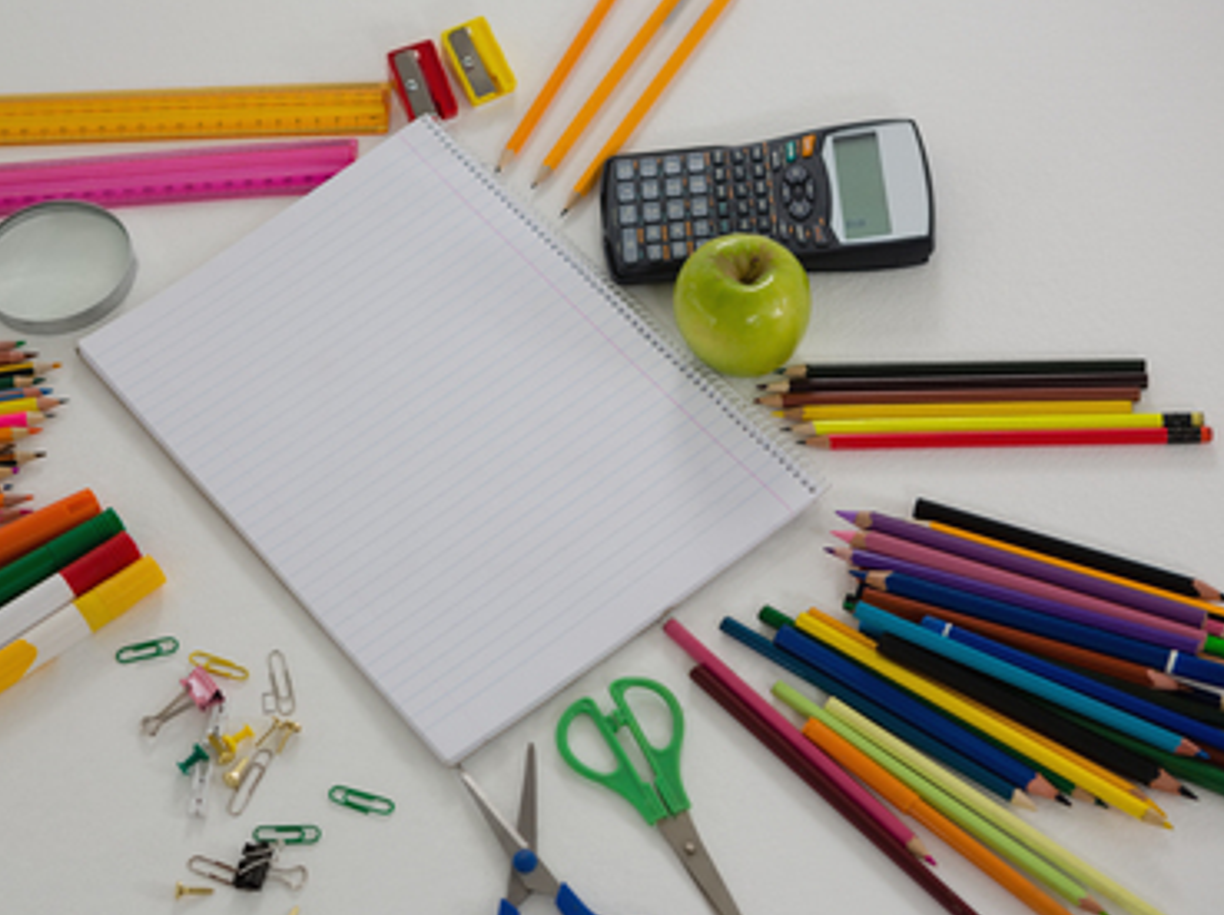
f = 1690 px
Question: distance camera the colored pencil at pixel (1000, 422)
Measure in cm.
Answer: 75.4 cm, roughly.

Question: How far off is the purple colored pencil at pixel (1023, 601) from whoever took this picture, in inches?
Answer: That's 28.1 in.

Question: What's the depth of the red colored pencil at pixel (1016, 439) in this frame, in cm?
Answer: 75.5 cm or so.

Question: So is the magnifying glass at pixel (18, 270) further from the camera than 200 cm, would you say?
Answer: no

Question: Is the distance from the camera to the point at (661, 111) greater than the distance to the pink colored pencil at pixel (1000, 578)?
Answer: yes

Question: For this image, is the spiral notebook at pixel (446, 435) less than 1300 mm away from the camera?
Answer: yes

